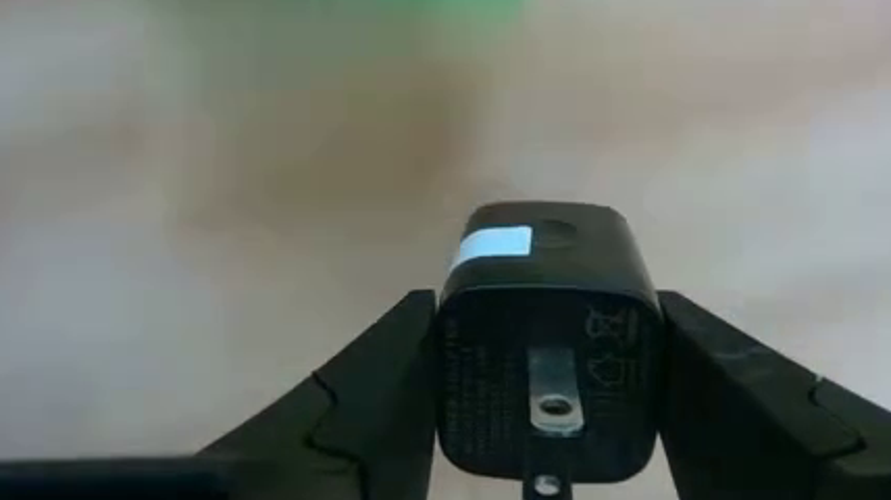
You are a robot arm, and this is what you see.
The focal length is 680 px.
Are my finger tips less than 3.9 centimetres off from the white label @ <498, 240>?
yes
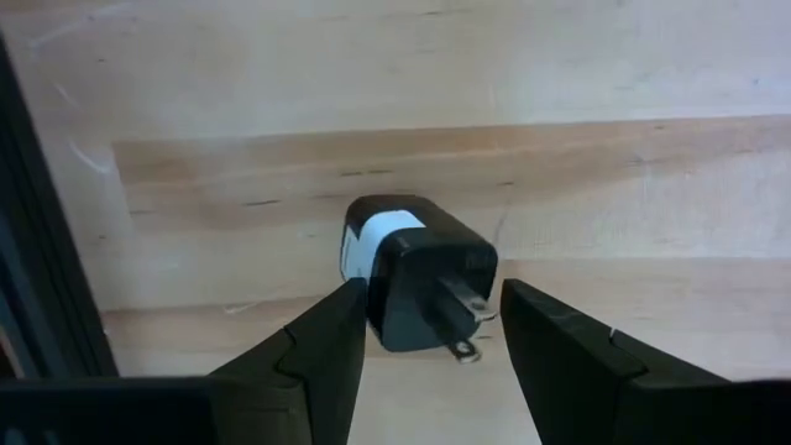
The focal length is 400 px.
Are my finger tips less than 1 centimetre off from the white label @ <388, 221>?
no
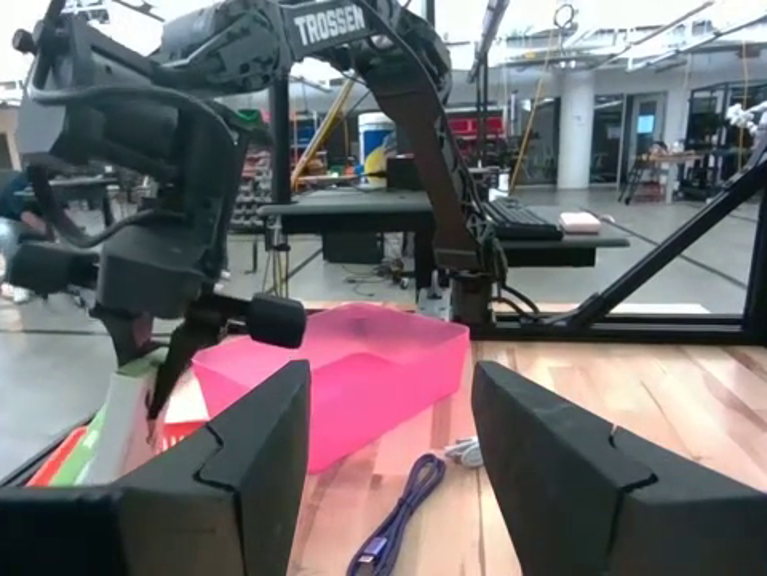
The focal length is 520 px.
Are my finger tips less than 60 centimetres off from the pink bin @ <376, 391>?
yes
